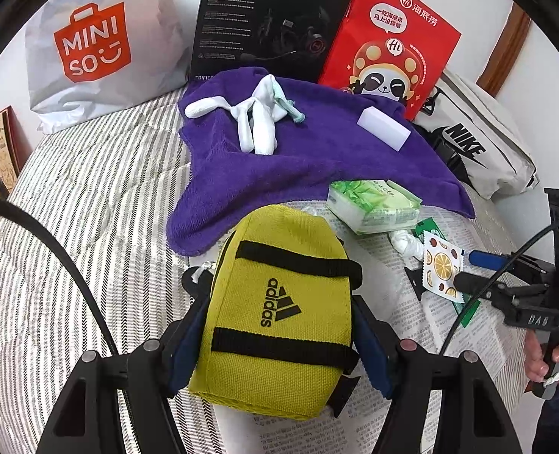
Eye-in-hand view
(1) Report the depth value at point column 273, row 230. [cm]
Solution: It's roughly 11.4 centimeters from the lens.
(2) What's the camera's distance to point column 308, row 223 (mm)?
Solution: Looks like 123 millimeters.
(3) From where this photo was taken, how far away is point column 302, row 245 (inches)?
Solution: The camera is 4.5 inches from point column 302, row 245.
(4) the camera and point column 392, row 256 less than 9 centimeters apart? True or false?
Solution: False.
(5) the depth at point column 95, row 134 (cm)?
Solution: Point column 95, row 134 sits about 19.7 centimeters away.
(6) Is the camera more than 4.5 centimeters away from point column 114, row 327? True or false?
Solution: True.
